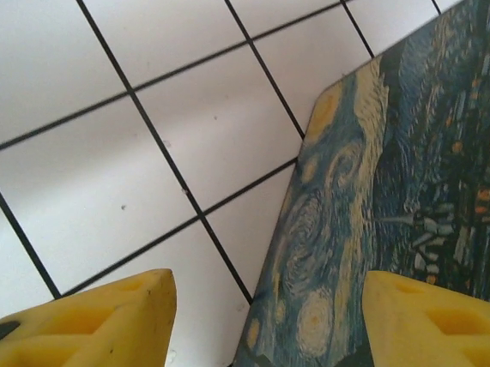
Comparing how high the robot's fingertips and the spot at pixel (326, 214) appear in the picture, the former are lower.
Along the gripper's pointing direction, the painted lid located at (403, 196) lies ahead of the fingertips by 0.050 meters.
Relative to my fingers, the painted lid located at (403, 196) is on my right.
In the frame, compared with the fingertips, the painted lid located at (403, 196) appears higher.
